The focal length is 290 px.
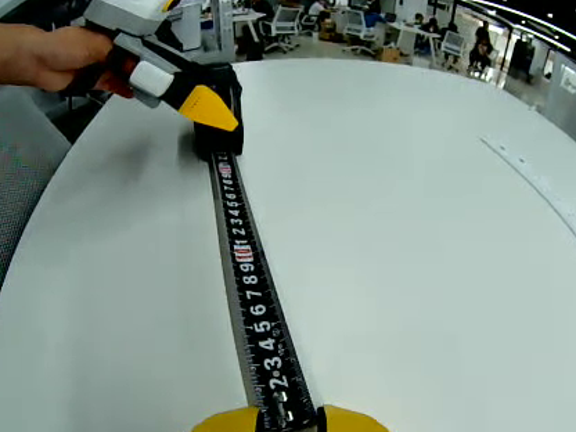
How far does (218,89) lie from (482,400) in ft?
1.001

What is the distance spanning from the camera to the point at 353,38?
4.243m

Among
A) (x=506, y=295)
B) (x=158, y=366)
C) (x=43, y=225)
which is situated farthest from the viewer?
(x=43, y=225)

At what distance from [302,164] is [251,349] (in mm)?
179

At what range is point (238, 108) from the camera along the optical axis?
0.841 ft

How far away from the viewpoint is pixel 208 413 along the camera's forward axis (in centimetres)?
11.1

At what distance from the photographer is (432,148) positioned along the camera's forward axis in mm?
305

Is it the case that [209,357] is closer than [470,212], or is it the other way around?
[209,357]

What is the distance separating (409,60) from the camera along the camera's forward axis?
3.971m

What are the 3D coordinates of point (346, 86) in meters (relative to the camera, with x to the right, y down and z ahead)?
(0.097, -0.223, 0.458)

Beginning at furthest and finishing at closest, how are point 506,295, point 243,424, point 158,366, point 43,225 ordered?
point 43,225 > point 506,295 > point 158,366 > point 243,424

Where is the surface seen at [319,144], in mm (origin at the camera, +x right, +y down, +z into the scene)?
(31, -73, 292)

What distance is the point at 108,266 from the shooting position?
0.176 meters

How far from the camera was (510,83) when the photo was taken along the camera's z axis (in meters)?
3.628

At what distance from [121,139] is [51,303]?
0.817 feet

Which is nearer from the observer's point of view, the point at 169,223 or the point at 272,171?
the point at 169,223

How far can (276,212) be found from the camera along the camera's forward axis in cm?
21.4

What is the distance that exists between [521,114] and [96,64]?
83.6 cm

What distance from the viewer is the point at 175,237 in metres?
0.196

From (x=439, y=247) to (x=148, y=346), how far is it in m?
0.201

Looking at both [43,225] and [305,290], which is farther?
[43,225]

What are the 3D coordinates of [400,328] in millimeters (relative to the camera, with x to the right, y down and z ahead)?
(63, 61, 146)

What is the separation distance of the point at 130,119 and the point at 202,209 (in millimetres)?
277
